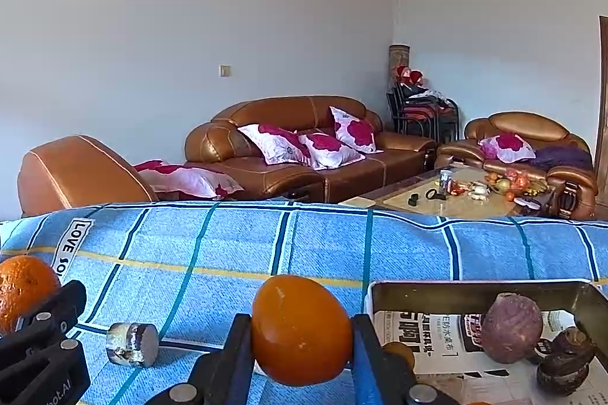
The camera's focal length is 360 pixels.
Input: If this photo were rotated a quarter turn clockwise, would the purple round fruit at (514, 323) end up below or above the smooth orange at (302, 333)?
A: above
B: below
Output: B
Input: If a grayscale depth render shows close things white and distant things black, which would be blacker, the purple round fruit at (514, 323) or the smooth orange at (302, 333)?
A: the purple round fruit
B: the smooth orange
Output: A
Input: Someone says the smooth orange at (302, 333) is farther from the camera than the purple round fruit at (514, 323). Are they right?
A: no
B: yes
Output: A
Input: Trimming a strip off just one side edge, which side, right or left, would you crop to cut out the purple round fruit at (514, 323) but keep the smooth orange at (302, 333)?
A: left
B: right
Output: B
